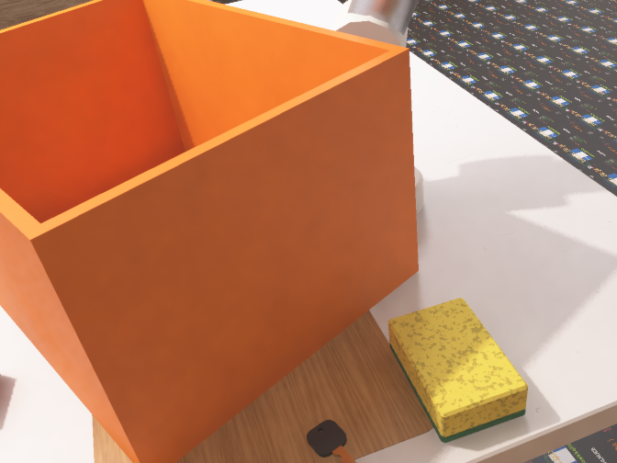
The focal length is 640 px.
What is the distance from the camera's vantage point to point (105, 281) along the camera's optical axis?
0.374 meters

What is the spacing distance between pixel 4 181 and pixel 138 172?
16.0cm

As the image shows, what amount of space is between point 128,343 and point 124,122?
0.440 metres

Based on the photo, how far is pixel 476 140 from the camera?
796mm

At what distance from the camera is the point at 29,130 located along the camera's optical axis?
0.706 meters

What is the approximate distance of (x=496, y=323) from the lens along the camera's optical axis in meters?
0.541

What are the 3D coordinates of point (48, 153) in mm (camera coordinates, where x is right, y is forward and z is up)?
(-292, 729, 87)

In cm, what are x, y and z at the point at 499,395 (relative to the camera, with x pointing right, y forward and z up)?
(13.4, 44.1, -11.5)

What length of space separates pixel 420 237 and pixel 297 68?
0.694 feet

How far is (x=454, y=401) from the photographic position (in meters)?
0.442

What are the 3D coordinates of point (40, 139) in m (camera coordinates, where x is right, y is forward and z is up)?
(-0.296, 0.717, 0.102)

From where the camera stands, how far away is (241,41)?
24.65 inches

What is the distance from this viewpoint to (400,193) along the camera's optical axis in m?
0.541

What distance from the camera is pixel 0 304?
2.119 feet

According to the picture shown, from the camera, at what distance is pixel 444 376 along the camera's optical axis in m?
0.461

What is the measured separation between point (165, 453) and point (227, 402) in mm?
56
